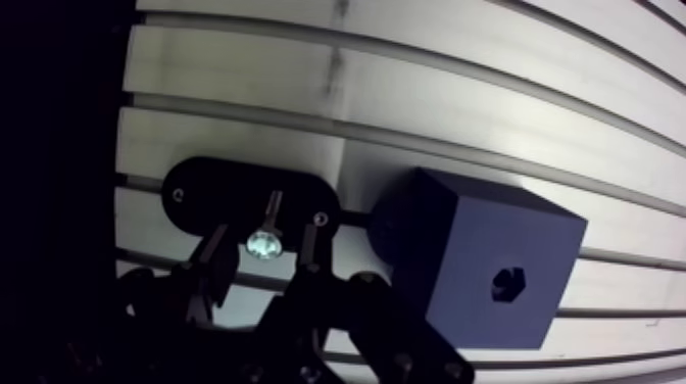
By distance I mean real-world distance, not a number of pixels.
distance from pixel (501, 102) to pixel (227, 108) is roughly 6.4 inches
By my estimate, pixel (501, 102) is 8.5 inches from the camera.
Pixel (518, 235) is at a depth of 6.4 inches.
